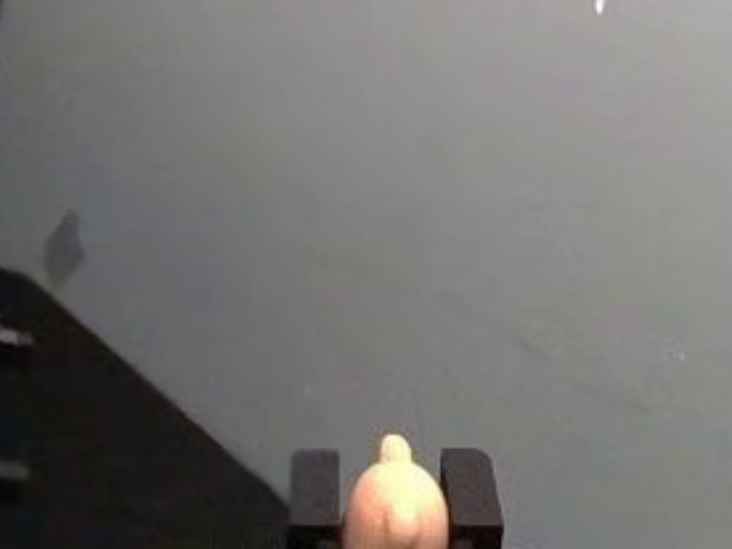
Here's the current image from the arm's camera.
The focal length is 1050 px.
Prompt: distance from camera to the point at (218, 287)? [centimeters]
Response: 76 centimetres

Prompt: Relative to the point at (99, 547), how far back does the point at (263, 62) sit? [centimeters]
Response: 11 centimetres

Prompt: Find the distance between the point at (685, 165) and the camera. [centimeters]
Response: 49 centimetres

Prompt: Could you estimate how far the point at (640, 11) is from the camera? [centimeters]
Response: 50 centimetres

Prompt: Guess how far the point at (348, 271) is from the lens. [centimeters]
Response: 66 centimetres

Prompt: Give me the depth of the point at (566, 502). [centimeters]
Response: 55 centimetres

